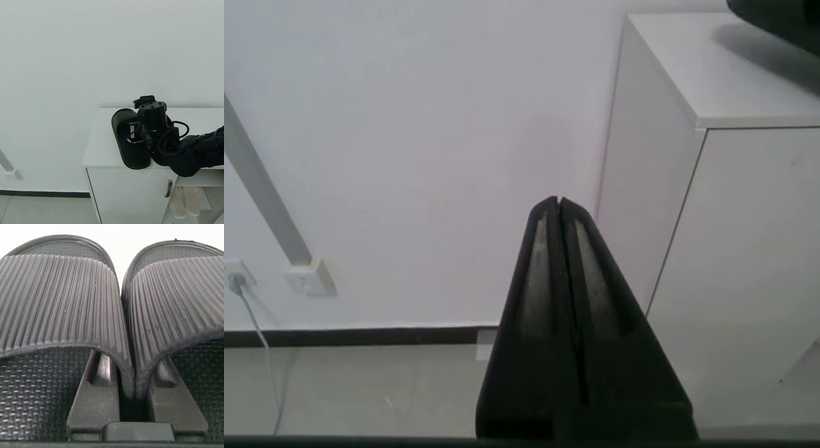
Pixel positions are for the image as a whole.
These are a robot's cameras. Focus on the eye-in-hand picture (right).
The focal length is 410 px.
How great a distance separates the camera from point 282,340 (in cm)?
99.2

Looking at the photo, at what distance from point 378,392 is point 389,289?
258 millimetres

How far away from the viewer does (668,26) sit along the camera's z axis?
452 mm

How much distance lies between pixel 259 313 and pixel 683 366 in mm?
897

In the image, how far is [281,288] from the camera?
868mm

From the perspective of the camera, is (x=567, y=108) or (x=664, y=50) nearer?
(x=664, y=50)

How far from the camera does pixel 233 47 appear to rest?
1.761 ft

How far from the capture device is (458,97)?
584 mm

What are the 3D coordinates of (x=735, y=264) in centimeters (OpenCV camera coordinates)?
(21.5, 4.1, 41.0)

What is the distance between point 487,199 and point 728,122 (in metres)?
0.465

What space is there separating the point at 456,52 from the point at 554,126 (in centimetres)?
17.2

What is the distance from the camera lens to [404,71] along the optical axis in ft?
1.831

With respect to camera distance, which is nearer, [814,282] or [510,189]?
[814,282]

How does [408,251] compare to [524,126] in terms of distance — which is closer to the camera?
[524,126]

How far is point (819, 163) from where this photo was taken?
32.9 cm

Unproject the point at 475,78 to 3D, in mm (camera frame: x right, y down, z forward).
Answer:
(-65, -199, 566)

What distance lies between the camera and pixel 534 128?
619mm

